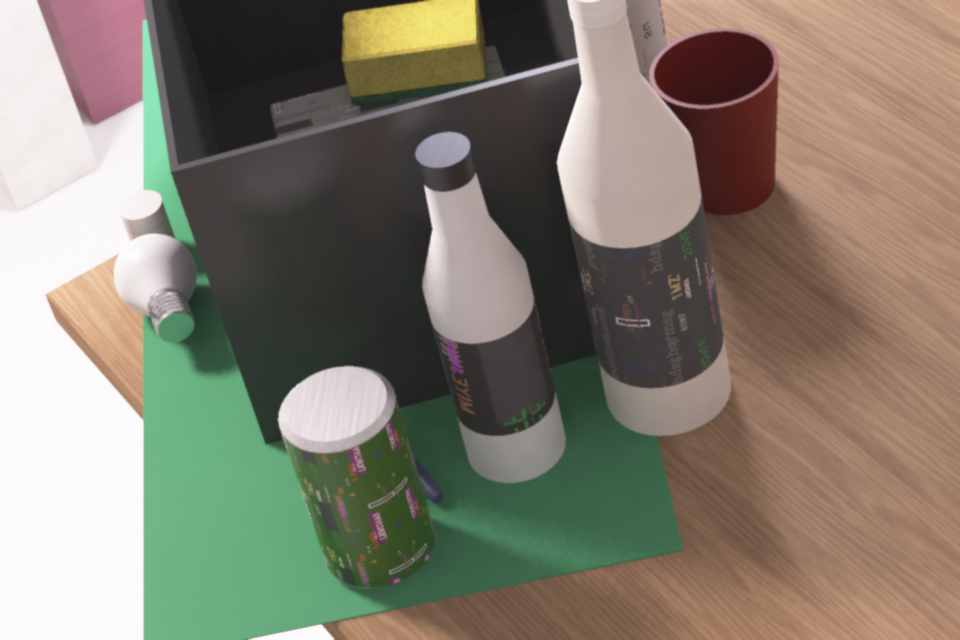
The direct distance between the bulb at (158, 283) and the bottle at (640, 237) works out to 0.4 metres.
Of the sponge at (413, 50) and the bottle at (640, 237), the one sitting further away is the sponge.
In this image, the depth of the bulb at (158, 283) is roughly 1.6 metres.
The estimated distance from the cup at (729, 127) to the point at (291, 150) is 0.3 metres.
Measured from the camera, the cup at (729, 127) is 1.5 metres away.
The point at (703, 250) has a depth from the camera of 1.4 metres.
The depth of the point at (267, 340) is 1.4 metres.
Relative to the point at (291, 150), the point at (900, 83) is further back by 0.3 metres.
